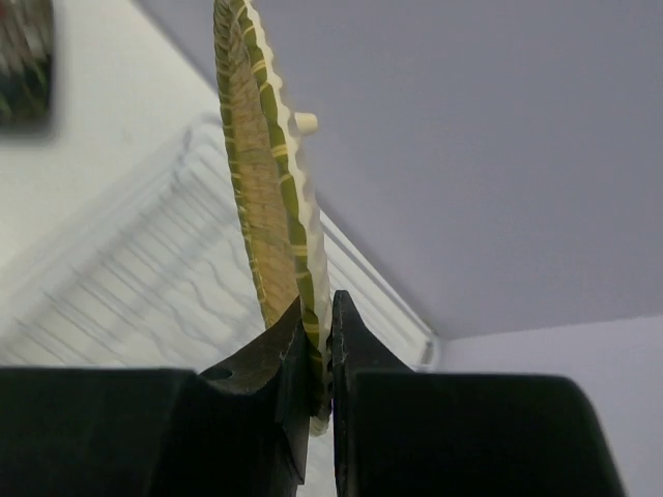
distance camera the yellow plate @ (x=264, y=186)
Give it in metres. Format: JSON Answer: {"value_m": 0.181}
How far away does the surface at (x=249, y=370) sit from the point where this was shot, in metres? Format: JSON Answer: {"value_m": 0.075}
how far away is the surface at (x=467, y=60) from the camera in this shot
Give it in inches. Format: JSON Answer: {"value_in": 15.2}
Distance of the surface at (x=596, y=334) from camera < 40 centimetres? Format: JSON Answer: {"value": false}
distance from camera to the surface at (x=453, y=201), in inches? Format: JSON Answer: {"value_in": 19.8}
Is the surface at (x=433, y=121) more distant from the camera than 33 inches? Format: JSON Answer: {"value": false}
